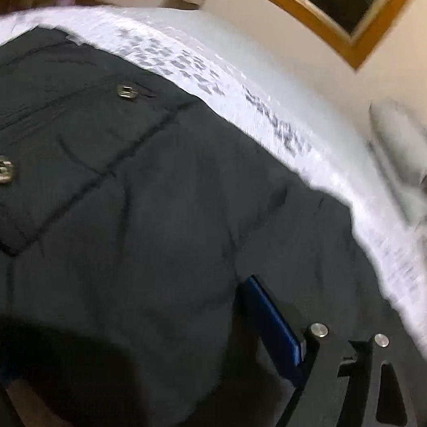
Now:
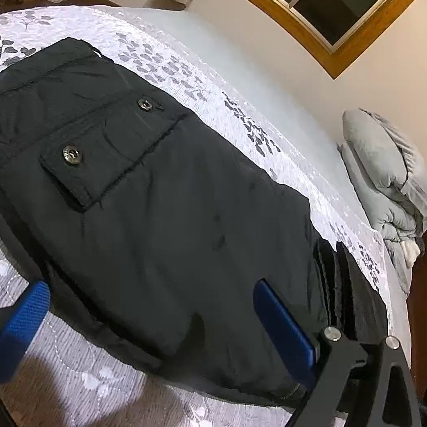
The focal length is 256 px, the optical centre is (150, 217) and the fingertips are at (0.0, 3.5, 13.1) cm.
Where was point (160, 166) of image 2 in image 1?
[142, 178]
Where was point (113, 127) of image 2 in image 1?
[74, 124]
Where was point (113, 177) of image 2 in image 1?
[63, 200]
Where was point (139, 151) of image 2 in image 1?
[110, 156]
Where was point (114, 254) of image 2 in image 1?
[61, 320]
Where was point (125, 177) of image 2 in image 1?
[83, 199]
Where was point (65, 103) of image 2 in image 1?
[13, 100]
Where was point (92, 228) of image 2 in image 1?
[25, 283]
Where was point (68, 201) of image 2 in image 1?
out of view
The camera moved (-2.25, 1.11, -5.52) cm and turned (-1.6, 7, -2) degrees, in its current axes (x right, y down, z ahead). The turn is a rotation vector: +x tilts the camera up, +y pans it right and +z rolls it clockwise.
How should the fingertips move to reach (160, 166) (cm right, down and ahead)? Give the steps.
Match in image 1: (142, 178)
Lens distortion: small
Without the rotation = (142, 178) rotated by (1.6, -7, 2) degrees = (112, 169)
Parallax in x = 112 - 160 = -48 px
Pixels from centre = 112 - 150 = -38 px
Depth = (focal length * move right - pixels from centre * move ahead) / parallax = (256 * (-2.25) - (-38) * (-5.52)) / (-48) = (-576 - 209.76) / (-48) = -785.76 / (-48) = 16.4 cm
Right of the camera = (x - centre x) * depth / focal length = (160 - 150) * 16.4 / 256 = 0.6 cm
Down from the camera = (y - centre y) * depth / focal length = (166 - 217) * 16.4 / 256 = -3.3 cm
From the fingertips = (right, down, depth) - fingertips = (0.6, -3.3, 16.4) - (0.0, 3.5, 13.1) = (0.6, -6.8, 3.3) cm
Between the fingers? no
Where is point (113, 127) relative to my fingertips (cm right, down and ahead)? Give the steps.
Match in image 1: (74, 124)
Lens distortion: large, but it has little effect on this depth
Without the rotation = (74, 124) rotated by (1.6, -7, 2) degrees = (41, 108)
Parallax in x = 41 - 113 = -72 px
Pixels from centre = 41 - 150 = -109 px
Depth = (focal length * move right - pixels from centre * move ahead) / parallax = (256 * (-2.25) - (-109) * (-5.52)) / (-72) = (-576 - 601.68) / (-72) = -1177.68 / (-72) = 16.4 cm
Right of the camera: about -2.5 cm
Down from the camera: about -6.1 cm
From the fingertips = (right, down, depth) - fingertips = (-2.5, -6.1, 16.4) - (0.0, 3.5, 13.1) = (-2.5, -9.6, 3.3) cm
Between the fingers? no
